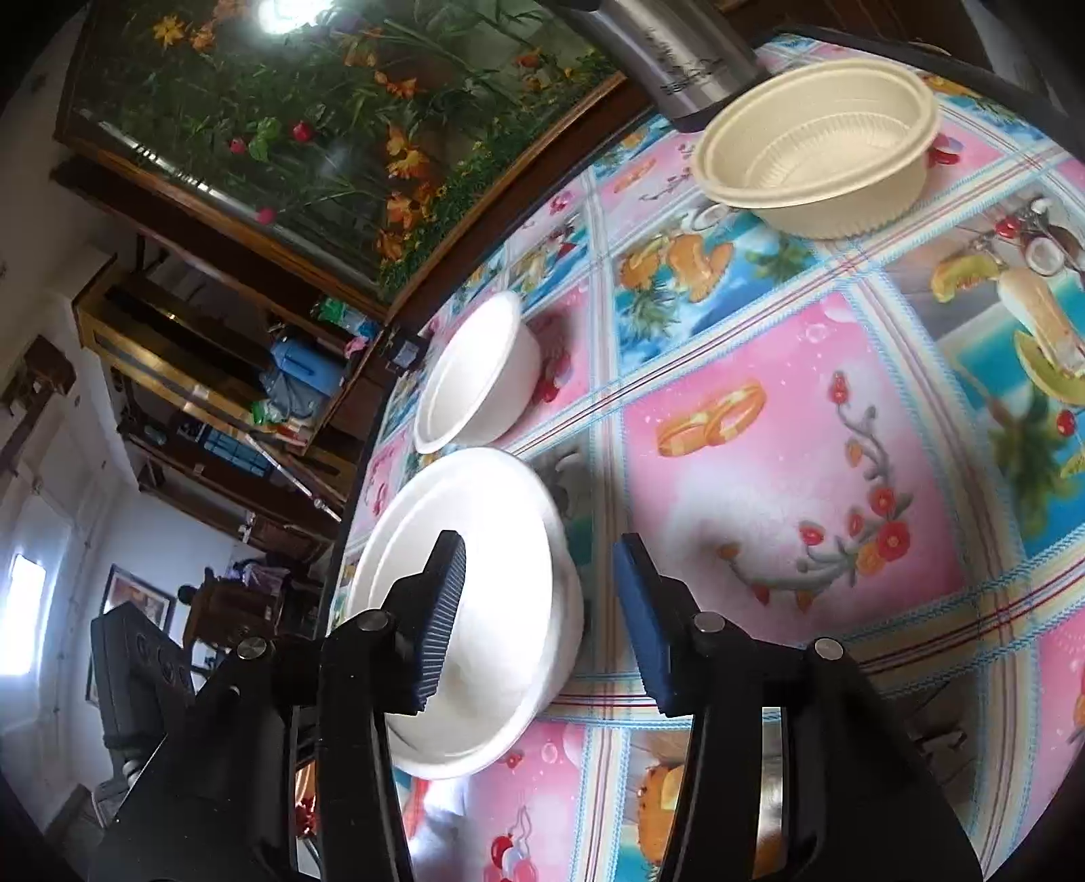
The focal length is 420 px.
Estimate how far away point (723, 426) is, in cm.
15.5
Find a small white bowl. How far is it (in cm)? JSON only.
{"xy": [495, 372], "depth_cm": 23.0}
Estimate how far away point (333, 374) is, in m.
1.601
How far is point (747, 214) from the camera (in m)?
0.190
